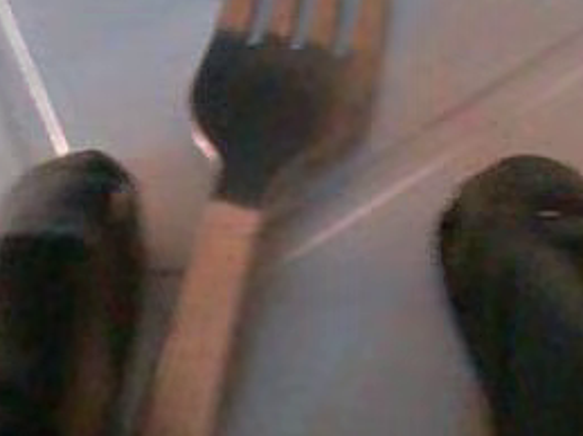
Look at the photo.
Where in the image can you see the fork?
<273, 68>
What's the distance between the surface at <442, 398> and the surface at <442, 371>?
around 0.3cm
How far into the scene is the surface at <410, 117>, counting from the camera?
around 11.6cm
